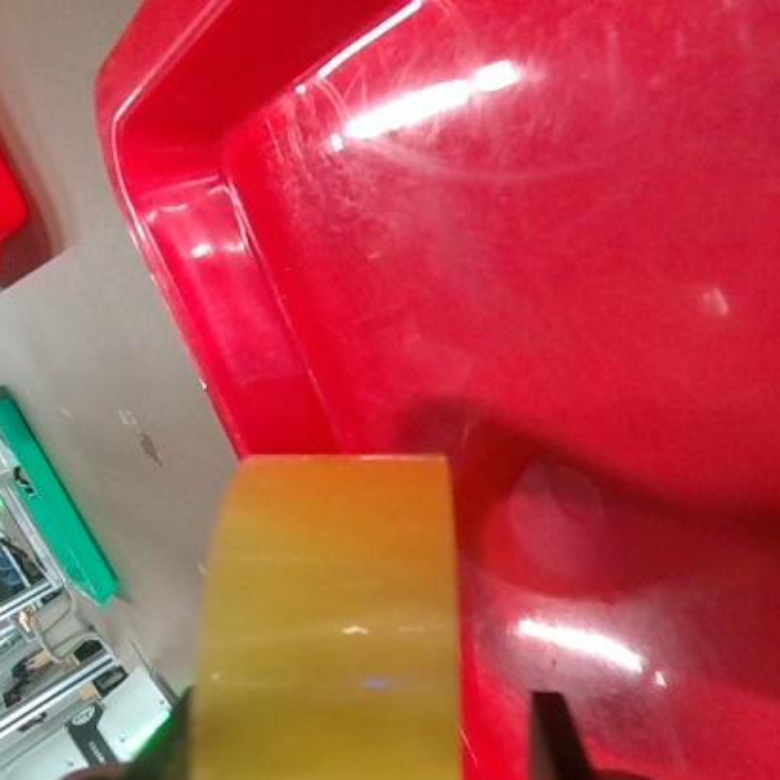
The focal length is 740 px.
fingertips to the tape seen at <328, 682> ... 1.7 in
